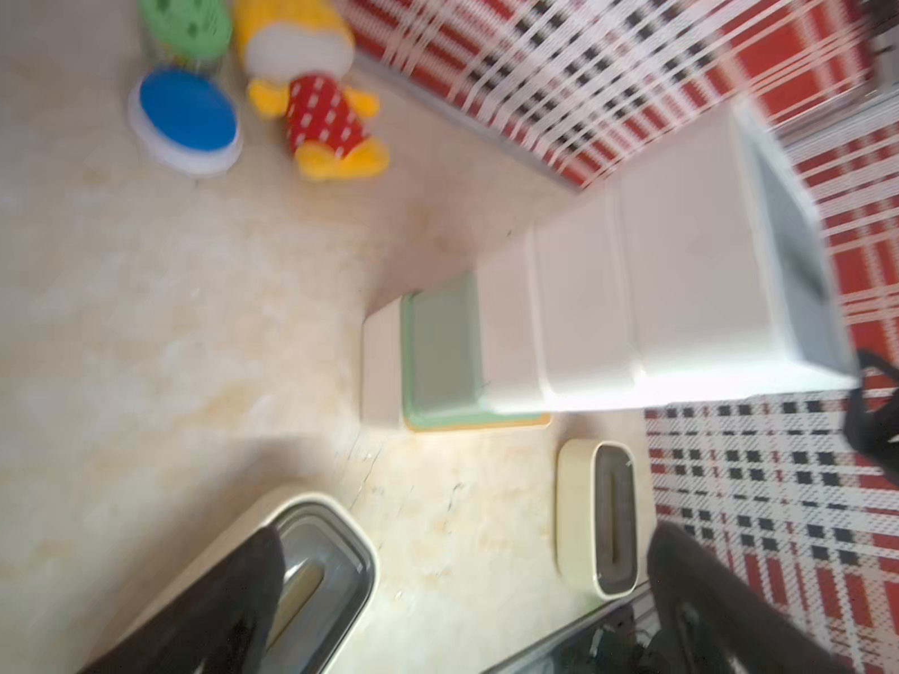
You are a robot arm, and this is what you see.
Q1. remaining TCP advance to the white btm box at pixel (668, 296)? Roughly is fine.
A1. 11 cm.

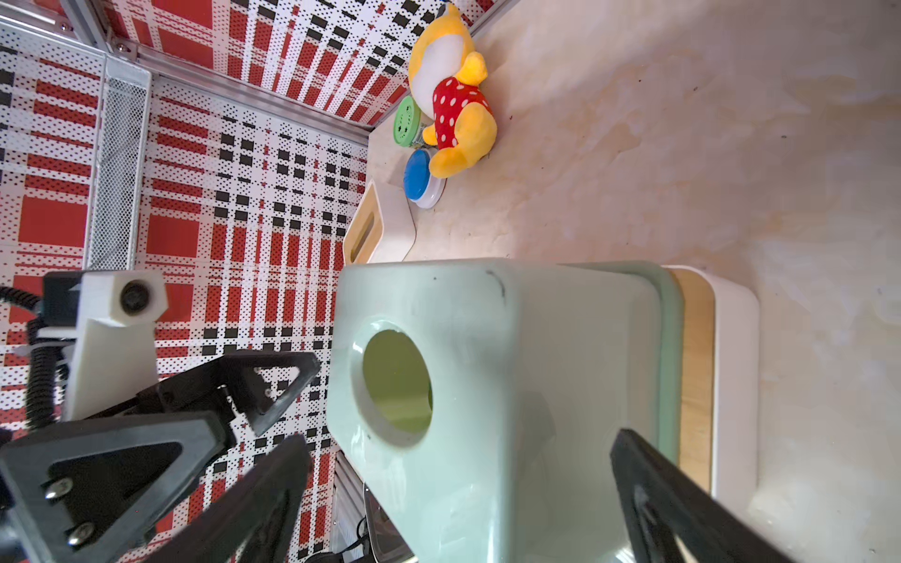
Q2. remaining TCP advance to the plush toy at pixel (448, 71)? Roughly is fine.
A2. 38 cm.

